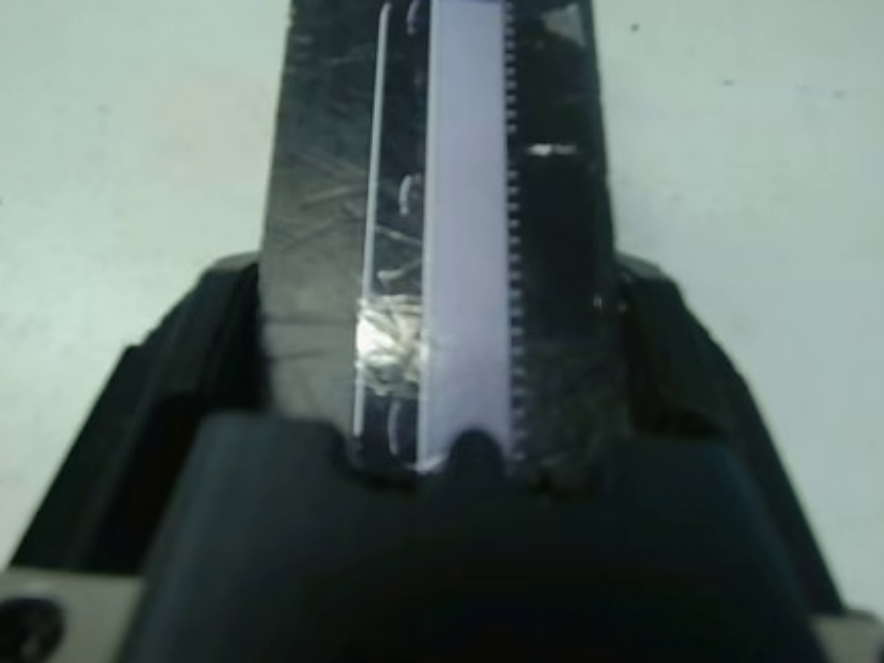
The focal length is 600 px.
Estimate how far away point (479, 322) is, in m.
0.087
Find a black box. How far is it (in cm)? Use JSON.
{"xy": [443, 289], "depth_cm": 8.9}
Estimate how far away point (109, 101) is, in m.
0.153
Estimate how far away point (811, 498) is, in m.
0.139
